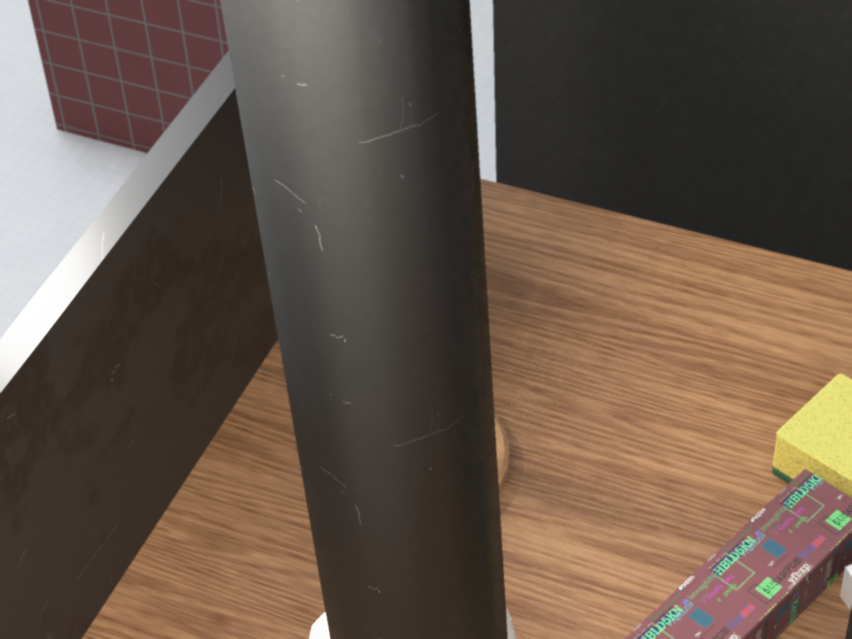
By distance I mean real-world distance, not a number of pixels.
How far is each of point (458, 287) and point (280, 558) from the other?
0.50 m

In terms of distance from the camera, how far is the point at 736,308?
1318 mm

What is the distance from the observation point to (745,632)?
42.80 inches

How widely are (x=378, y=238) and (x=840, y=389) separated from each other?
0.60m

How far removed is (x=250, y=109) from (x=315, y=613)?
55.1 cm

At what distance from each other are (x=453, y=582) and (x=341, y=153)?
0.25 meters

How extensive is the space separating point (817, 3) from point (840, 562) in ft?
1.71

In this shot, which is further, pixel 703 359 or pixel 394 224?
pixel 703 359

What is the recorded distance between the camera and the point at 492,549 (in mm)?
845

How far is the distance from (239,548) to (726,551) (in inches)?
11.61

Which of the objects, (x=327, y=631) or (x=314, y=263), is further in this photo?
(x=327, y=631)

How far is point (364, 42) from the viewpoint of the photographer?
618 millimetres

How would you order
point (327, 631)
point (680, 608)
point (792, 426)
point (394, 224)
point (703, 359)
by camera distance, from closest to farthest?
point (394, 224) → point (327, 631) → point (680, 608) → point (792, 426) → point (703, 359)

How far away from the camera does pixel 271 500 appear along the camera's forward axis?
1.22 m

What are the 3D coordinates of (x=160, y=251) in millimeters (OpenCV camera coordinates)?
(-152, -39, 1112)

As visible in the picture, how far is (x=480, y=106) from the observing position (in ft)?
9.03

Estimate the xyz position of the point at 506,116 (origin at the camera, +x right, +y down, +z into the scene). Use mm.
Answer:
(70, -177, 1703)

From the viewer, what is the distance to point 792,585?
1.11 m

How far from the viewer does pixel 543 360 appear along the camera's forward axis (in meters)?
1.29

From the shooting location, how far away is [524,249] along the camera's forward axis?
4.483ft

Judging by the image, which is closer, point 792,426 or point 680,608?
point 680,608

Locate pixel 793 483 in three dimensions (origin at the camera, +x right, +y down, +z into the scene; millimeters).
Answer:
(219, 98, 1161)

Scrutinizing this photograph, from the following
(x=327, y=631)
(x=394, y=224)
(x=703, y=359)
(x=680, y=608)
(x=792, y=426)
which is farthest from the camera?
(x=703, y=359)
